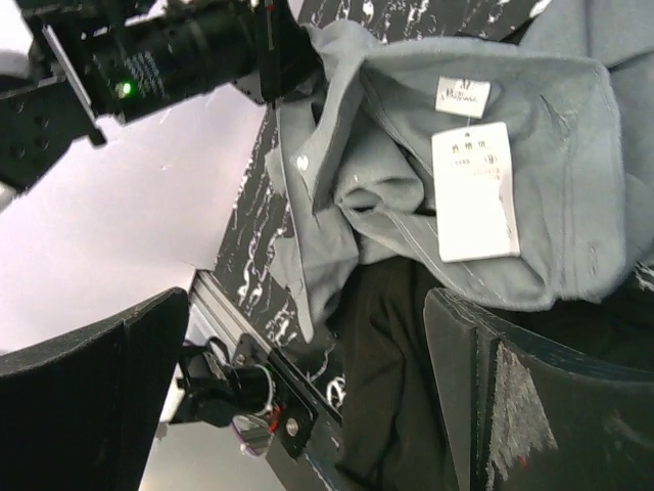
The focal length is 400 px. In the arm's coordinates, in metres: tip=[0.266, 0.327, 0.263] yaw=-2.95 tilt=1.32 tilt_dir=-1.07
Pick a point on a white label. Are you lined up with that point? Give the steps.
White label: pixel (473, 173)
Where the gripper would land if lowered vertically: (553, 331)
Error right in the image: about 0.001 m
Error up in the image: about 0.099 m
Image right, in the arm's axes = (cos(yaw), sin(yaw)) = (cos(-2.95), sin(-2.95)) = (-0.982, -0.190)
Image up, in the arm's axes = (-sin(yaw), cos(yaw)) = (0.190, -0.982)
Move = error right * image right + error up * image up = 0.001 * (-0.982, -0.190) + 0.099 * (0.190, -0.982) = (0.018, -0.097) m
New position = tip + move = (0.266, 0.327) + (0.018, -0.097) = (0.284, 0.230) m
Distance to move = sqrt(0.018^2 + (-0.097)^2) = 0.099 m
Lined up (within 0.02 m)? 0.099 >= 0.02, so no
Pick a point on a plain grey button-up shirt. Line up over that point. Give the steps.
Plain grey button-up shirt: pixel (351, 164)
Where the gripper would land if lowered vertically: (553, 331)
Error right in the image: about -0.079 m
Error up in the image: about 0.125 m
Image right, in the arm's axes = (cos(yaw), sin(yaw)) = (cos(-2.95), sin(-2.95)) = (-0.982, -0.190)
Image up, in the arm's axes = (-sin(yaw), cos(yaw)) = (0.190, -0.982)
Move = error right * image right + error up * image up = -0.079 * (-0.982, -0.190) + 0.125 * (0.190, -0.982) = (0.101, -0.108) m
New position = tip + move = (0.266, 0.327) + (0.101, -0.108) = (0.367, 0.219) m
Distance to move = sqrt(0.101^2 + (-0.108)^2) = 0.148 m
Lined up before the move (within 0.02 m)? 0.148 >= 0.02, so no
